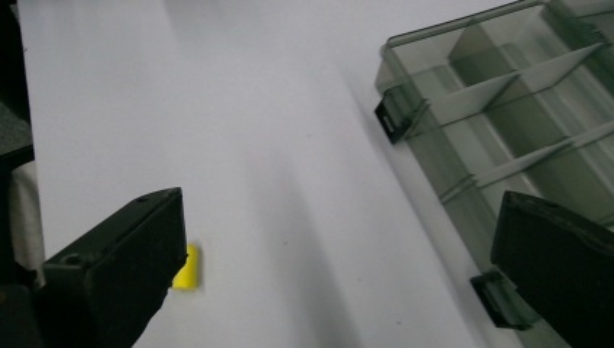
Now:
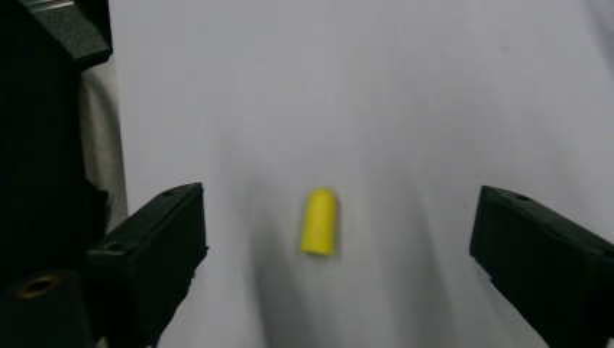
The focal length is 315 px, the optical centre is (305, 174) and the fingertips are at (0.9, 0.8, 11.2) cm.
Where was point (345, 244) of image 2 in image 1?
[207, 280]
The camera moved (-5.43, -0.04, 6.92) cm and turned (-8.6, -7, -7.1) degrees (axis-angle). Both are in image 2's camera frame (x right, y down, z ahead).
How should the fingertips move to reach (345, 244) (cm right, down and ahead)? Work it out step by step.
In image 1: (207, 280)
Lens distortion: small
Corrected for the turn = (207, 280) rotated by (8.6, 7, 7.1) degrees = (242, 218)
Disparity in x = 242 - 345 = -103 px
Pixels from centre = 242 - 305 = -63 px
Depth = (focal length × move right - pixels from centre × move ahead) / disparity = (315 × (-5.43) - (-63) × 6.92) / (-103) = (-1710.45 - (-435.96)) / (-103) = -1274.49 / (-103) = 12.4 cm
Right of the camera = (x - centre x) × depth / focal length = (345 - 305) × 12.4 / 315 = 1.6 cm
Down from the camera = (y - centre y) × depth / focal length = (244 - 174) × 12.4 / 315 = 2.8 cm
From the fingertips = (right, down, depth) - fingertips = (1.6, 2.8, 12.4) - (0.9, 0.8, 11.2) = (0.7, 2.0, 1.2) cm
If I closed now, would that point be between the fingertips? no
